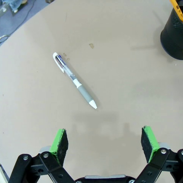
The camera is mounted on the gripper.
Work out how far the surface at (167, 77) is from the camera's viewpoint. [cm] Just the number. 22.9
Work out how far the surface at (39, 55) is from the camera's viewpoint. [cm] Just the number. 28.9
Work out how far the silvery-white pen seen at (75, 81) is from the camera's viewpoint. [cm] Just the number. 25.4
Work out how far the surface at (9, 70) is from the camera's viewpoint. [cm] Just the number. 30.3
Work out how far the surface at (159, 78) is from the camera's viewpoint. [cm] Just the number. 23.2
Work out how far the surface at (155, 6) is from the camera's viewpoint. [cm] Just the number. 25.1
